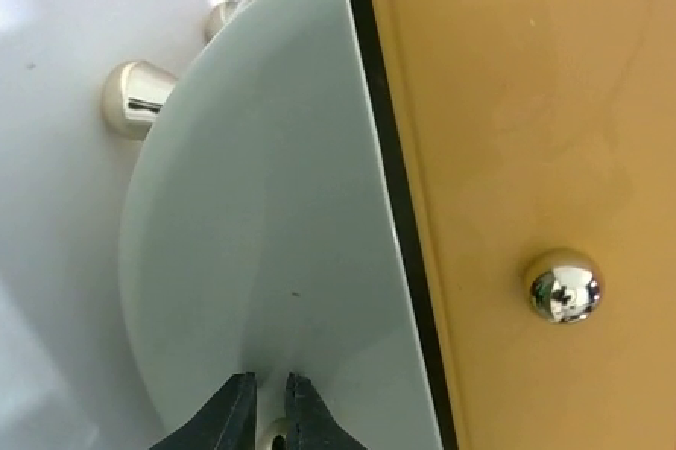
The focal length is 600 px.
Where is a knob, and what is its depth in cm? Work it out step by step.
Position in the image: (562, 278)
Edge pixels: (555, 251), (573, 321)
Size in the image = √((573 - 555)² + (321 - 251)²) = 72 px
Physical size ≈ 2.2 cm
Distance = focal length · physical size / size in the image = 600 · 2.2 / 72 = 18.3 cm
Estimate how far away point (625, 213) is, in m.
0.171
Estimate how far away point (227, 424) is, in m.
0.107
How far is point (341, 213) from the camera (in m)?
0.118
